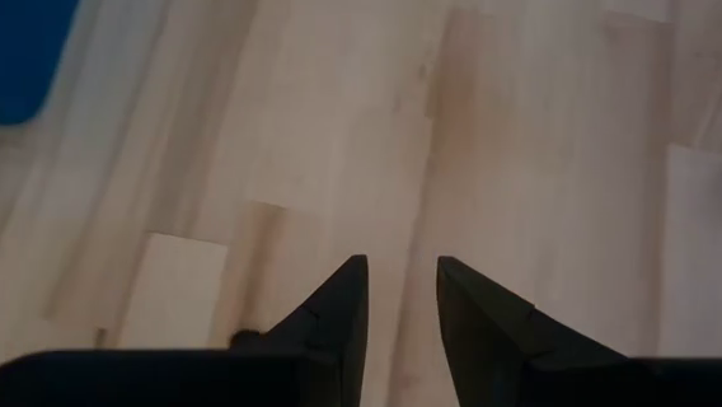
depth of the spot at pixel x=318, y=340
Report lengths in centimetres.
6.3 centimetres
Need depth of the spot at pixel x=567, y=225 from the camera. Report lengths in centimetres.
22.2 centimetres
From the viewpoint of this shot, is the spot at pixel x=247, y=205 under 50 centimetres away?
yep
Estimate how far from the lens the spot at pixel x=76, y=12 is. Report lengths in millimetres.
236 millimetres
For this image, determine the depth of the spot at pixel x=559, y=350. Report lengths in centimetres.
6.0 centimetres
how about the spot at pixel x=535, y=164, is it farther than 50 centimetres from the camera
nope
